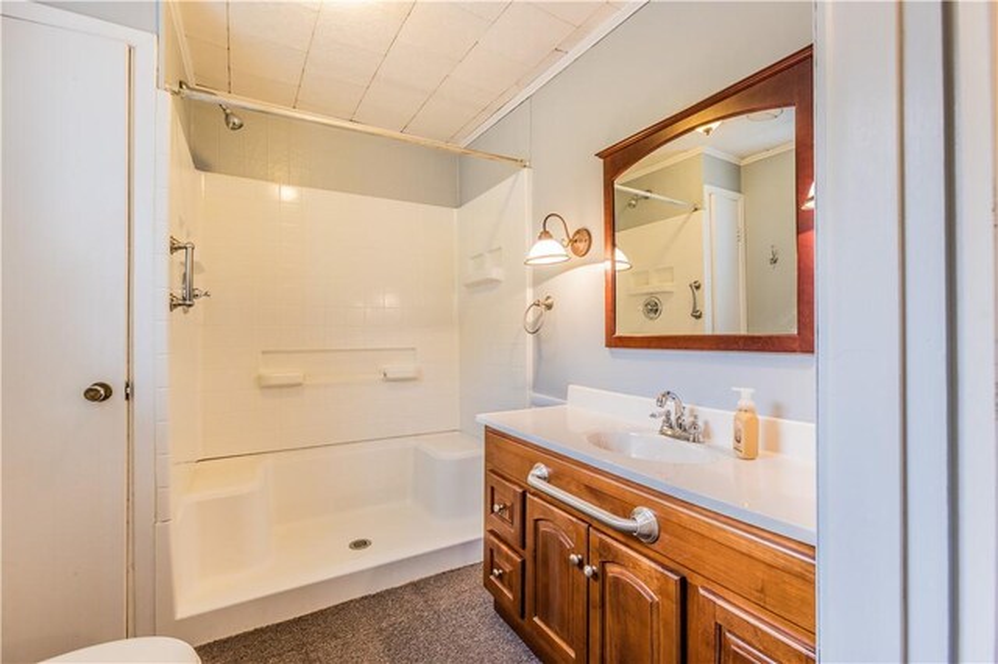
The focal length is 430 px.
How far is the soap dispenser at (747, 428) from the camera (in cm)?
116.6
